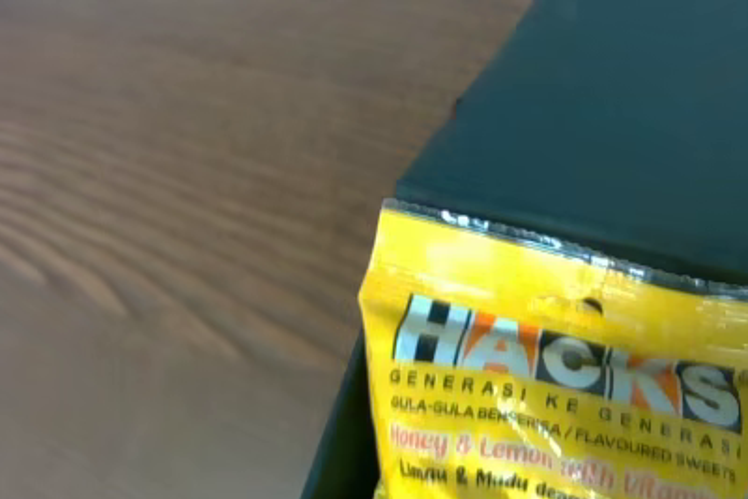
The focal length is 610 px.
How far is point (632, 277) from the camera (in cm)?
14.8
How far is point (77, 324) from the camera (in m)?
0.304
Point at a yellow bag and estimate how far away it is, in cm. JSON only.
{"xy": [578, 370], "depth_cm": 14.8}
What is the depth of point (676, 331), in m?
0.149
